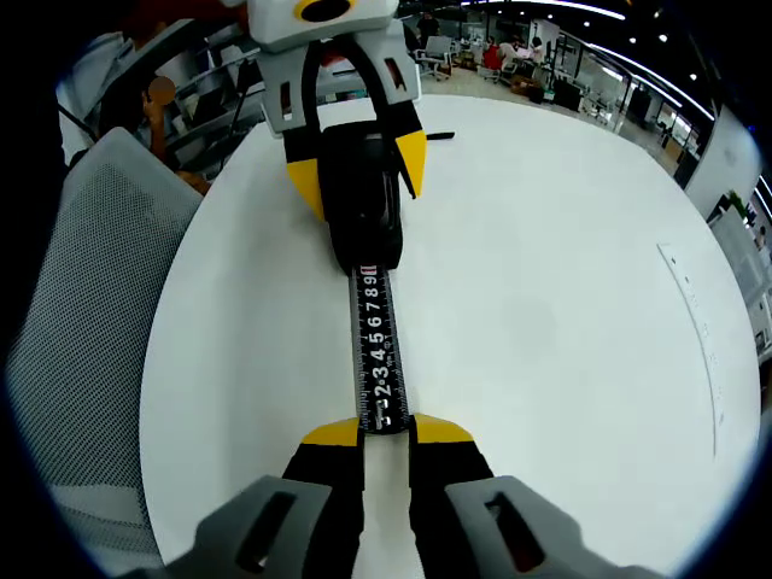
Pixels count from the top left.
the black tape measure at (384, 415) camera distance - 11 centimeters
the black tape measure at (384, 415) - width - 2 centimeters
